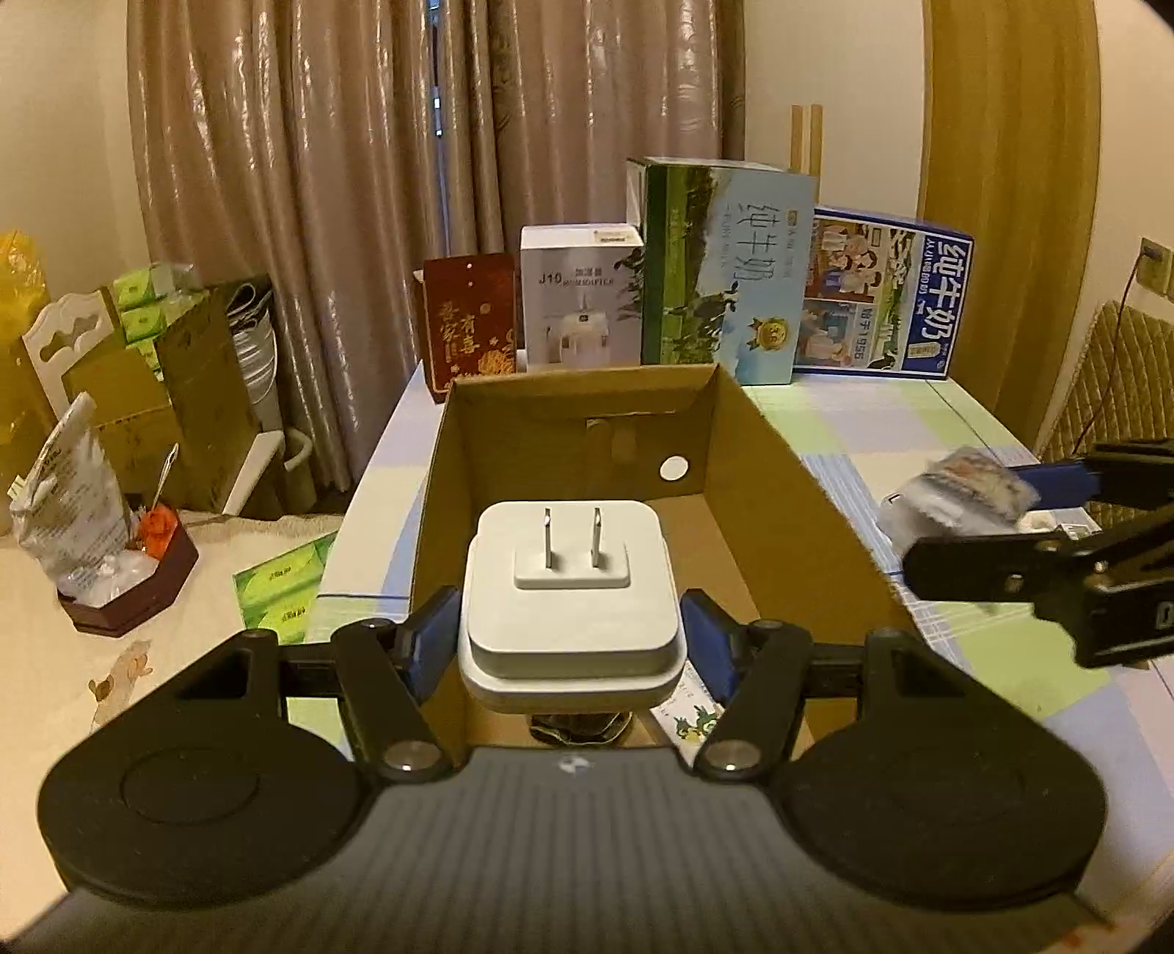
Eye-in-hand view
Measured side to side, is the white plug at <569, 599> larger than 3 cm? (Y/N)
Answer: Y
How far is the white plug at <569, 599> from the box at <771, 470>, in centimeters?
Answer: 25.0 cm
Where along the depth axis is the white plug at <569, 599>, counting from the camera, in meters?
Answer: 0.133 m
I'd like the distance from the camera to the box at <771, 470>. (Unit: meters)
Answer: 0.344 m
